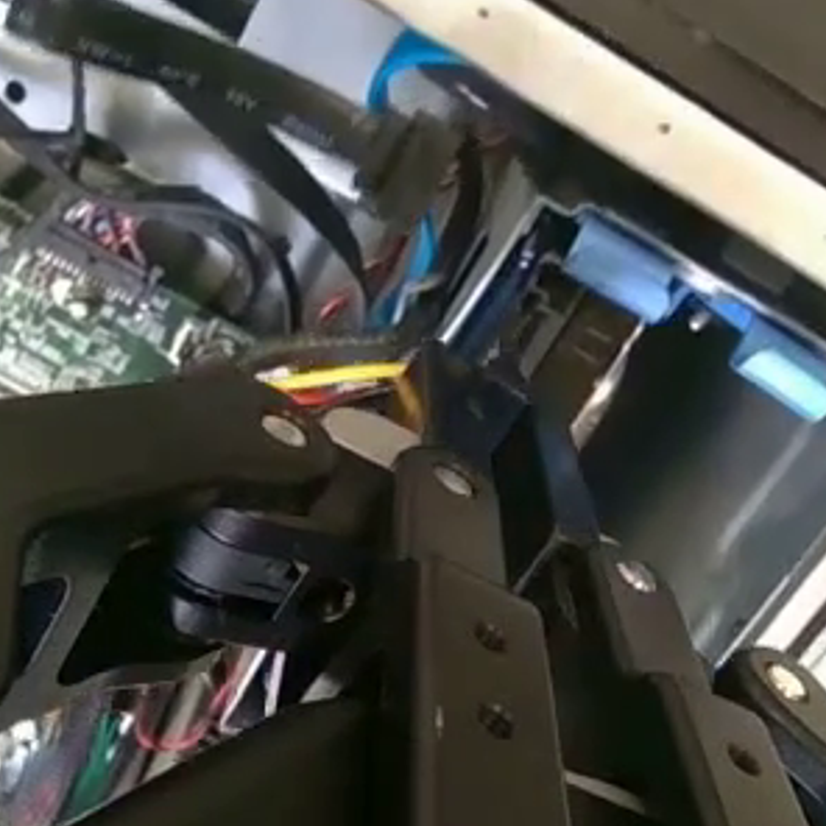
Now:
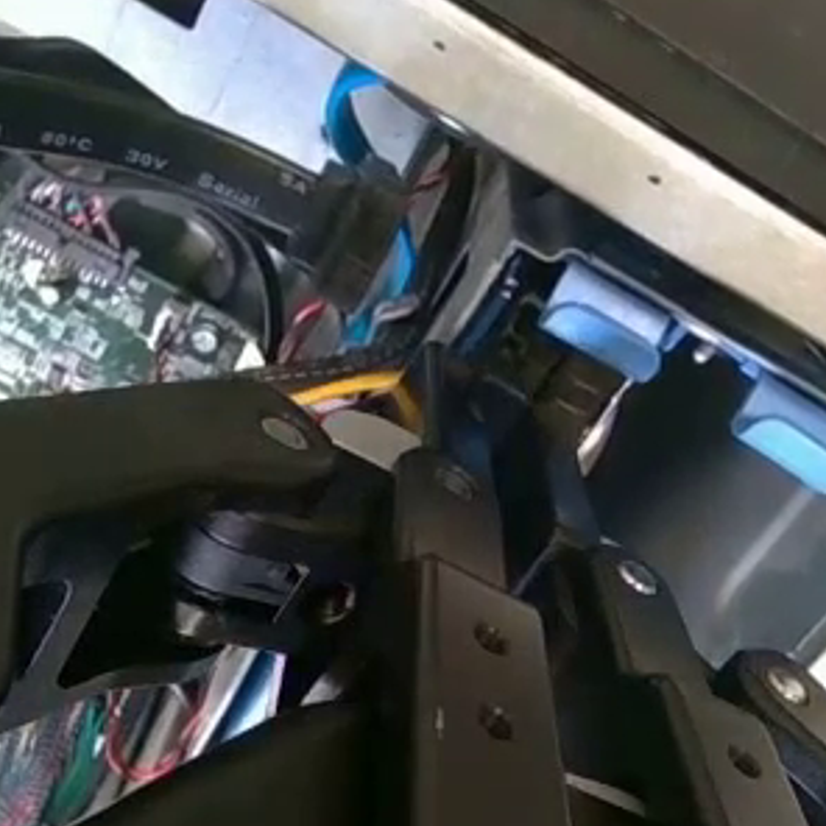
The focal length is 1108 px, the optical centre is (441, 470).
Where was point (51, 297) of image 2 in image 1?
[79, 313]
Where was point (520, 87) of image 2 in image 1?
[551, 50]
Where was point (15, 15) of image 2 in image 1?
hidden
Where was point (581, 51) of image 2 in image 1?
[603, 19]
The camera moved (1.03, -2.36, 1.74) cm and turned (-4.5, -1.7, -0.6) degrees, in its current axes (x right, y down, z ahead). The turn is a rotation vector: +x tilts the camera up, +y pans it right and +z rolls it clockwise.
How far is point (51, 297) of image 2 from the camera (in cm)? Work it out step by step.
In image 1: (79, 313)
Lens distortion: small
Corrected for the turn = (79, 313) rotated by (4.5, 1.7, 0.6) degrees = (112, 221)
Parallax in y = 221 - 297 = -76 px
Pixels from centre = 221 - 470 = -249 px
Depth = (focal length · move down - pixels from centre · move ahead) / parallax = (1108 · (-2.36) - (-249) · 1.74) / (-76) = (-2614.88 - (-433.26)) / (-76) = -2181.62 / (-76) = 28.7 cm
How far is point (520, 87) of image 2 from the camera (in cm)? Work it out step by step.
In image 1: (551, 50)
Lens distortion: small
Corrected for the turn = (551, 50) rotated by (4.5, 1.7, 0.6) degrees = (594, -53)
Parallax in y = -53 - 87 = -140 px
Pixels from centre = -53 - 470 = -523 px
Depth = (focal length · move down - pixels from centre · move ahead) / parallax = (1108 · (-2.36) - (-523) · 1.74) / (-140) = (-2614.88 - (-910.02)) / (-140) = -1704.86 / (-140) = 12.2 cm
